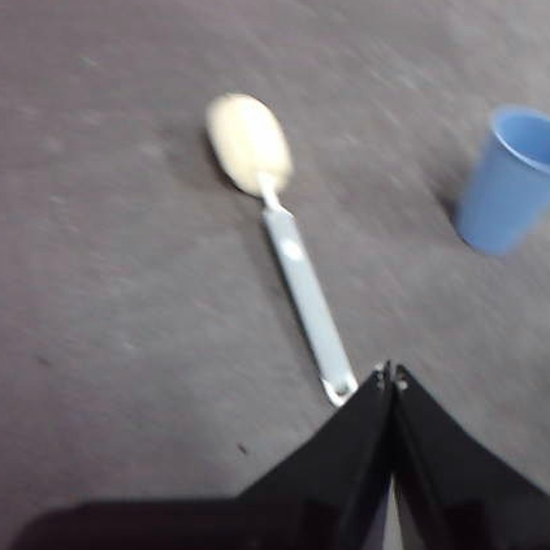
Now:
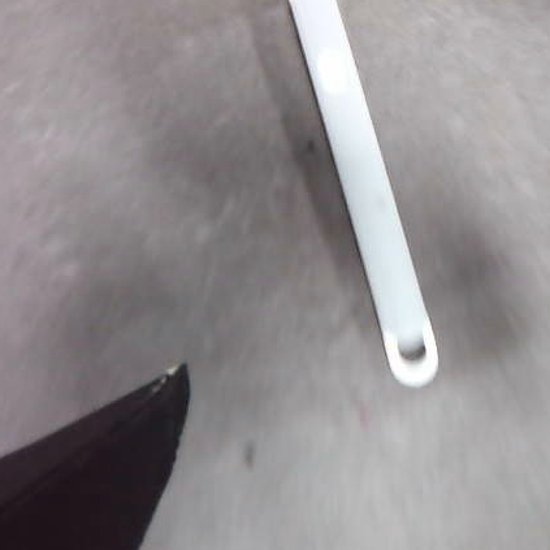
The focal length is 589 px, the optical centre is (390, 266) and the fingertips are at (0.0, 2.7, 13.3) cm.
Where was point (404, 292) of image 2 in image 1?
[336, 359]
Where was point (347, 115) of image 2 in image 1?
[301, 270]
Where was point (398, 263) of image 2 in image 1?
[333, 343]
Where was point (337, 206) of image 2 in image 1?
[293, 320]
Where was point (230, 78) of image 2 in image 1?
[228, 258]
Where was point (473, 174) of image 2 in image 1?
[370, 308]
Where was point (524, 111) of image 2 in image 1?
[396, 280]
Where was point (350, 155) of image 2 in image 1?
[303, 290]
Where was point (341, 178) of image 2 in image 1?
[296, 303]
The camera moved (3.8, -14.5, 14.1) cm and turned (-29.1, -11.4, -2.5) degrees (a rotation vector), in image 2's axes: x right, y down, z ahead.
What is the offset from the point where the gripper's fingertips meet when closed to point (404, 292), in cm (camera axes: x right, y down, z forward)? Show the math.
Match in image 1: (336, 359)
Lens distortion: small
Corrected for the turn = (336, 359) rotated by (29.1, 11.4, 2.5) degrees = (459, 49)
Parallax in y = 49 − 292 = -243 px
Pixels from centre = 49 − 266 = -217 px
Depth = (focal length × move down − pixels from centre × move ahead) / parallax = (589 × (-14.5) − (-217) × 14.1) / (-243) = (-8540.5 − (-3059.7)) / (-243) = -5480.8 / (-243) = 22.6 cm
Right of the camera = (x − centre x) × depth / focal length = (404 − 390) × 22.6 / 589 = 0.5 cm
Down from the camera = (y − centre y) × depth / focal length = (292 − 266) × 22.6 / 589 = 1.0 cm
Offset = (right, down, depth) − fingertips = (0.5, 1.0, 22.6) − (0.0, 2.7, 13.3) = (0.5, -1.7, 9.3) cm
Is that point where the fingertips would close? no
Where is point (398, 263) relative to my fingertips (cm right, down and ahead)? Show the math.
Match in image 1: (333, 343)
Lens distortion: small
Corrected for the turn = (333, 343) rotated by (29.1, 11.4, 2.5) degrees = (457, 31)
Parallax in y = 31 − 263 = -232 px
Pixels from centre = 31 − 266 = -235 px
Depth = (focal length × move down − pixels from centre × move ahead) / parallax = (589 × (-14.5) − (-235) × 14.1) / (-232) = (-8540.5 − (-3313.5)) / (-232) = -5227 / (-232) = 22.5 cm
Right of the camera = (x − centre x) × depth / focal length = (398 − 390) × 22.5 / 589 = 0.3 cm
Down from the camera = (y − centre y) × depth / focal length = (263 − 266) × 22.5 / 589 = -0.1 cm
Offset = (right, down, depth) − fingertips = (0.3, -0.1, 22.5) − (0.0, 2.7, 13.3) = (0.3, -2.8, 9.2) cm
Is that point where the fingertips would close? no
